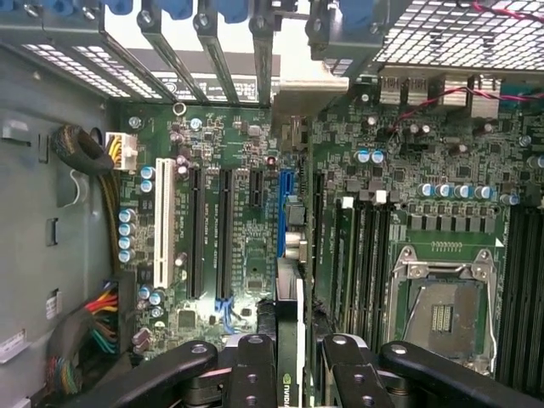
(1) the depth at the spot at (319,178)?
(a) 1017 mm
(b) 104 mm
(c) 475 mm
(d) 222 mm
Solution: d
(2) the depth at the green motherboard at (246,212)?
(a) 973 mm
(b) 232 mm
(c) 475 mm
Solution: b
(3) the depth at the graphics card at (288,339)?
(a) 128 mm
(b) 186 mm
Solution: a
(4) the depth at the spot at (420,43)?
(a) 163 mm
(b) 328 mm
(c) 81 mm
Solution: a
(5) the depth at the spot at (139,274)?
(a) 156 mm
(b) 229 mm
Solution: b
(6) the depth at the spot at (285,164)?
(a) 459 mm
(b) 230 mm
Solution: b
